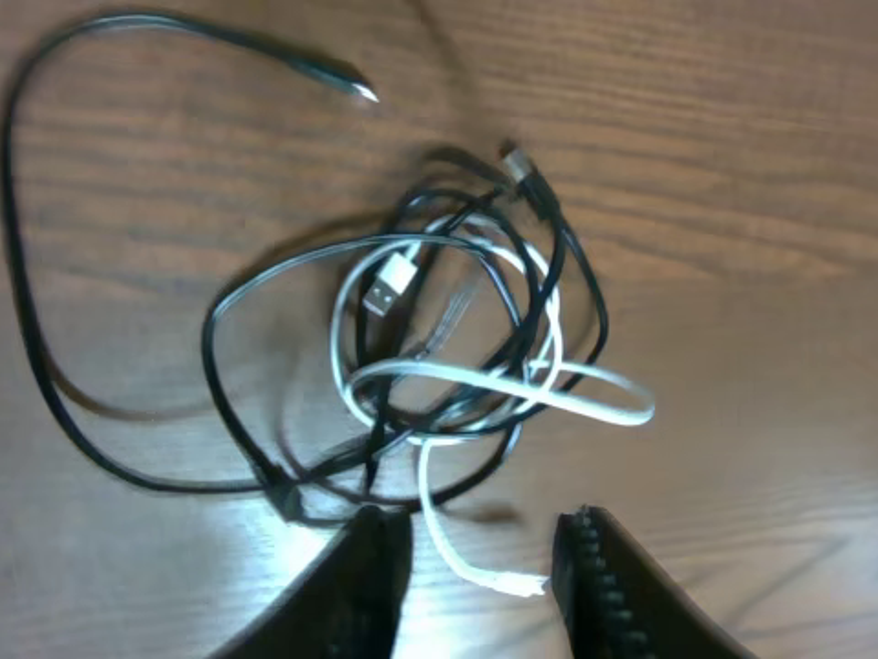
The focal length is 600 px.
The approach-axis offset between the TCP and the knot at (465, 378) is 0.164 m.
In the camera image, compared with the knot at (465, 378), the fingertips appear lower.
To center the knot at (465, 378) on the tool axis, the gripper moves 0.008 m left and 0.067 m down.
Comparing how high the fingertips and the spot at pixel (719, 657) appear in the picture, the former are higher.
